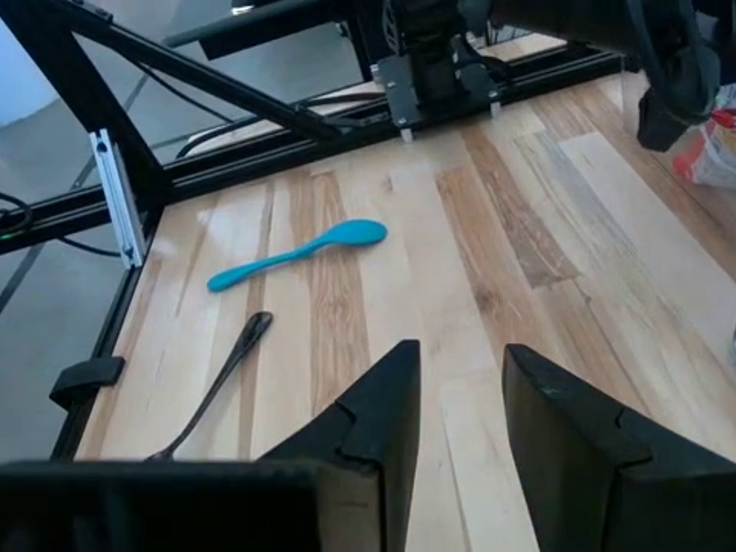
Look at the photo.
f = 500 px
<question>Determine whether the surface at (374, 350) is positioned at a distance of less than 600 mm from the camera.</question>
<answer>Yes</answer>
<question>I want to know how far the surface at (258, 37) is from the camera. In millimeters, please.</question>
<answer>It's about 973 mm away.</answer>
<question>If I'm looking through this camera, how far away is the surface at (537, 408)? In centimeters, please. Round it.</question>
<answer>It's roughly 8 cm from the lens.</answer>
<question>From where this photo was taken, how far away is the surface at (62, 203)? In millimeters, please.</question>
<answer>Maybe 665 mm.</answer>
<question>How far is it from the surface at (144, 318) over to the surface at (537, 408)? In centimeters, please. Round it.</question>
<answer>approx 47 cm</answer>
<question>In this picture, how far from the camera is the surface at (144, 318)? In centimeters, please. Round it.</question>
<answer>I'd say 49 cm.</answer>
